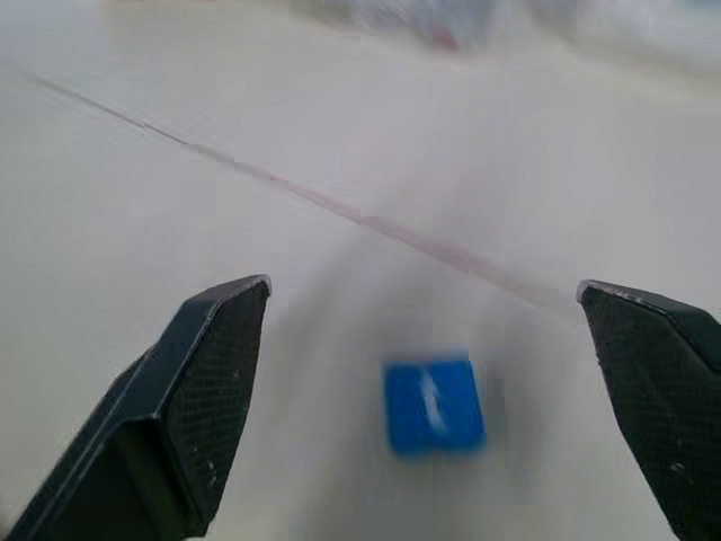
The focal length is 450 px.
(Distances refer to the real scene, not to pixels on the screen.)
Operator: distance from pixel 518,277 to pixel 442,399?
Robot: 6.3 centimetres.
Operator: Measured from the camera, is pixel 424,225 farther than pixel 675,364?
Robot: Yes.
Operator: How far away from the viewer does pixel 442,399 sit?
Robot: 12.9 centimetres.
Operator: How far is pixel 484,239 to pixel 675,364?
Robot: 11.6 centimetres.
Operator: Is the distance from the camera to pixel 484,239 smaller than the distance from the camera to pixel 249,353?
Robot: No.
